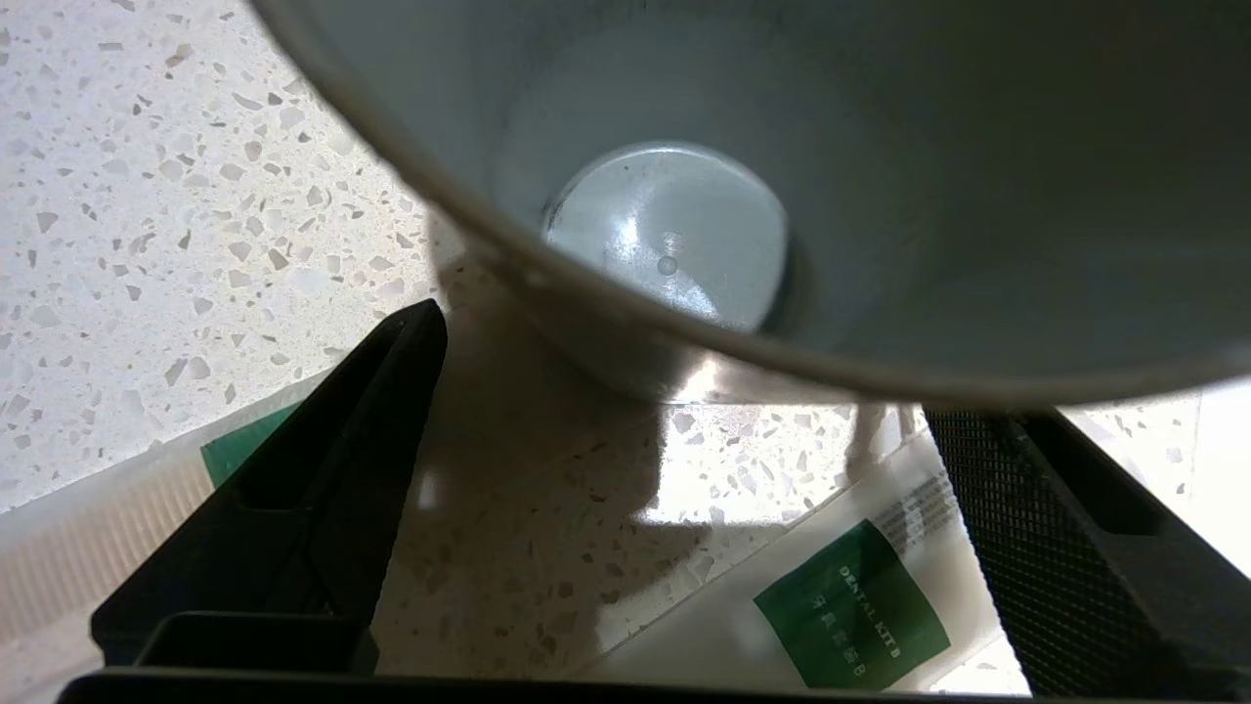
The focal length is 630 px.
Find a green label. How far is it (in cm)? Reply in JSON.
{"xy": [850, 617], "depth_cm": 11.7}
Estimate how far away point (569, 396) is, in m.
0.13
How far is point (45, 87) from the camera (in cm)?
13.9
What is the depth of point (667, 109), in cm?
13.2
